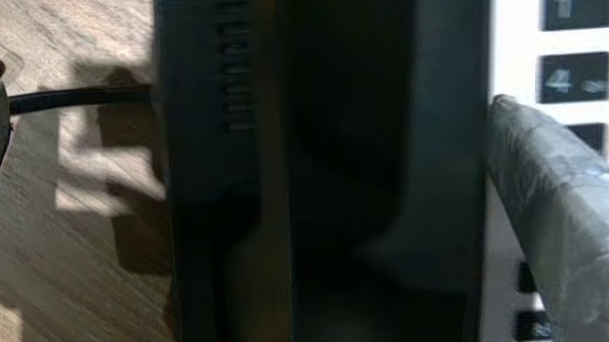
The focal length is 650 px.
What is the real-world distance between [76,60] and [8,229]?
0.052m

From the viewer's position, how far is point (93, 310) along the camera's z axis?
18.0cm

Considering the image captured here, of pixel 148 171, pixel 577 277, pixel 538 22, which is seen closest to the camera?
pixel 577 277

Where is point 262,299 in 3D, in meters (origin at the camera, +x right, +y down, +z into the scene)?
(-0.008, 0.024, 0.125)

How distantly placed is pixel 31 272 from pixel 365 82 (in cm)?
11.8

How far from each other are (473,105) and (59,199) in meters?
0.114

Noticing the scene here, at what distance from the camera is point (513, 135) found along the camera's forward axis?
123 millimetres

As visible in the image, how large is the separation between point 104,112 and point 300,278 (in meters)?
0.086

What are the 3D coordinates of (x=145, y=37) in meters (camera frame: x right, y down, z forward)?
(-0.043, -0.036, 0.171)

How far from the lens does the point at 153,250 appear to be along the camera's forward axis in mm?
179

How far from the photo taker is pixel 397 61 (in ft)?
0.358

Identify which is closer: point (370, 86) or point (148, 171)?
point (370, 86)

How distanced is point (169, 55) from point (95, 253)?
7.7 cm

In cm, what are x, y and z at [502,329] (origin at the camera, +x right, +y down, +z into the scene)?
(4.4, 3.6, 15.9)

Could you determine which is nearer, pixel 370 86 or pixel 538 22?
pixel 370 86

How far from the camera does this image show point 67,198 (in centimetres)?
17.4

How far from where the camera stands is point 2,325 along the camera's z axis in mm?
176

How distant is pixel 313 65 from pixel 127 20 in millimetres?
84

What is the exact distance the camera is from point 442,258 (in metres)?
0.120

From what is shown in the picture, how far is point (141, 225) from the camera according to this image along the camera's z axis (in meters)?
0.177

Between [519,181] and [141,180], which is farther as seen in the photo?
[141,180]

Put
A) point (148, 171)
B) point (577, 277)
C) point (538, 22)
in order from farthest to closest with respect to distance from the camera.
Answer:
1. point (148, 171)
2. point (538, 22)
3. point (577, 277)

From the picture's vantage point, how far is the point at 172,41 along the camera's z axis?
0.124 metres
